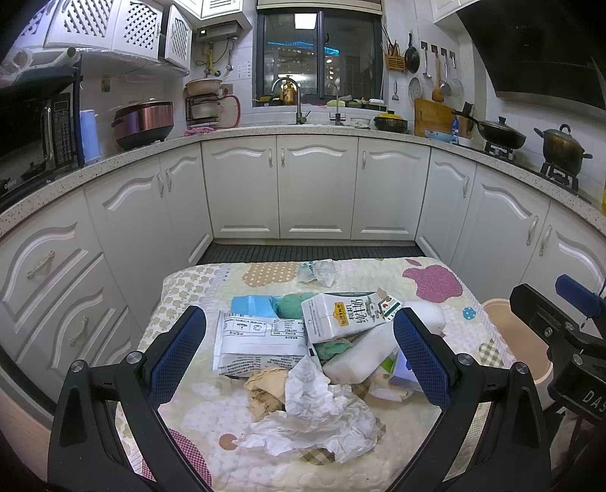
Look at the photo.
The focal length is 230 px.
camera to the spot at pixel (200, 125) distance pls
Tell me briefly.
Roughly 147.4cm from the viewpoint.
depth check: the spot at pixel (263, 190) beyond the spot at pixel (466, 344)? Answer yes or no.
yes
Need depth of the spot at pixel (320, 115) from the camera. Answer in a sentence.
That's 151.6cm.
